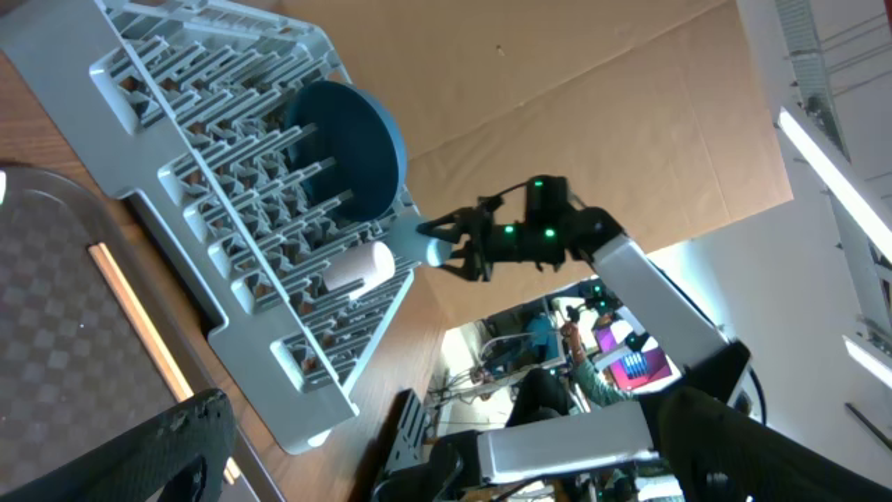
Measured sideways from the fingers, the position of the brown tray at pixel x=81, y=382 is 272 millimetres to the left.
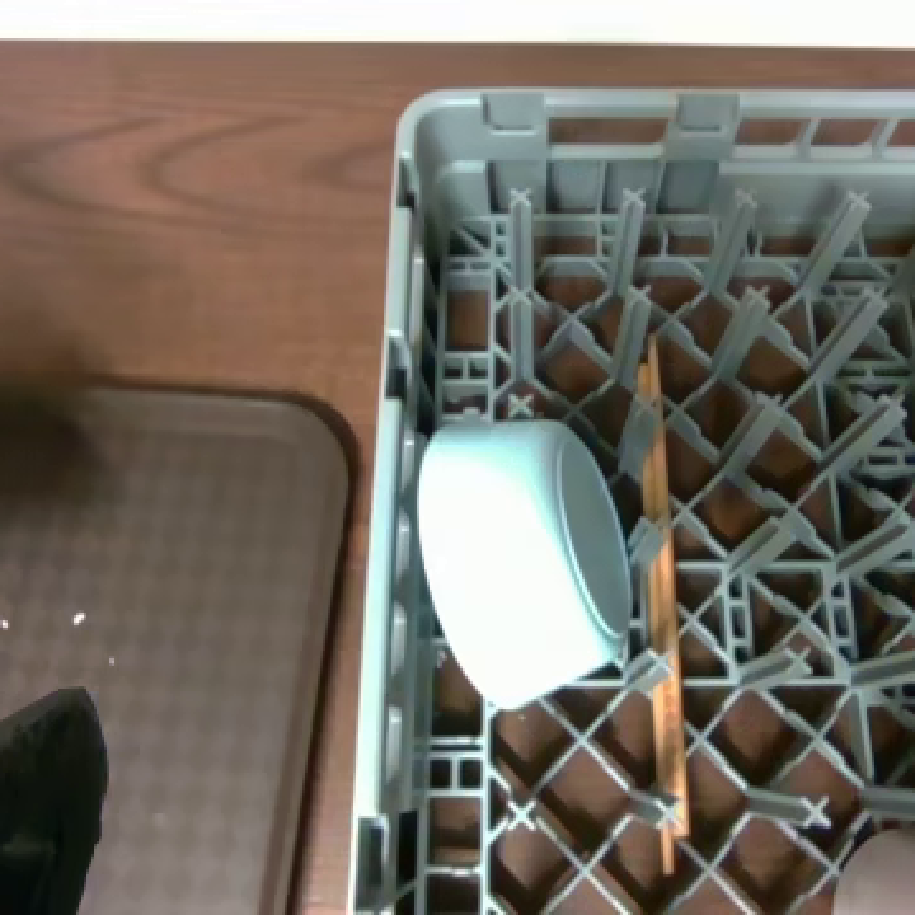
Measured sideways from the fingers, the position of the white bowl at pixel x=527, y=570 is 5 millimetres to the left.
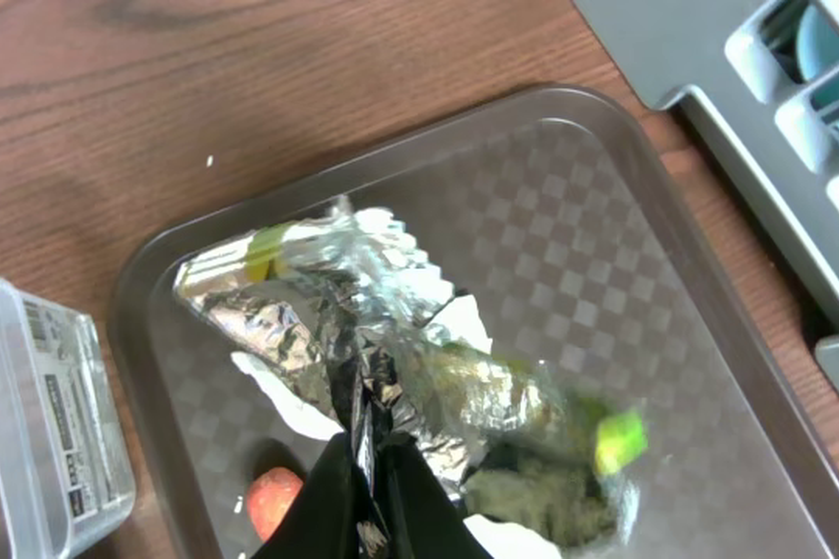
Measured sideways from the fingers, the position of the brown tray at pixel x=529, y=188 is 88 millimetres to the right.
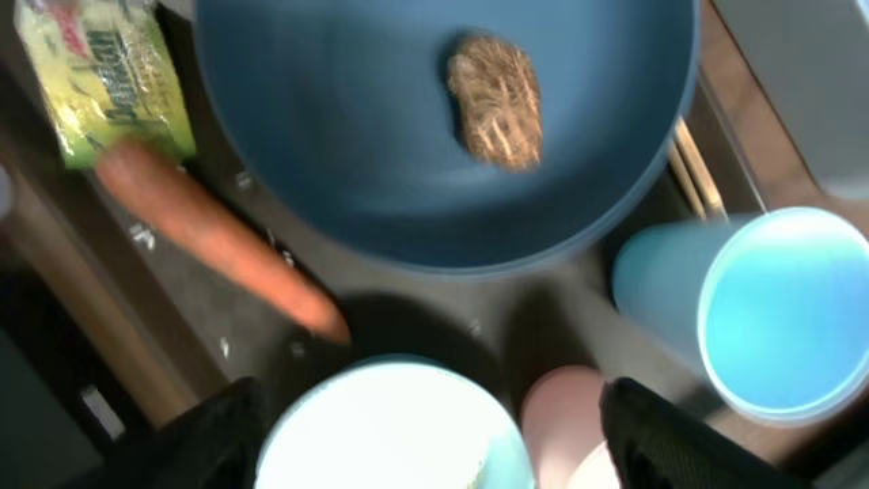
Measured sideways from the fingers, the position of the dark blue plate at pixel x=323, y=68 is 54 millimetres to the left.
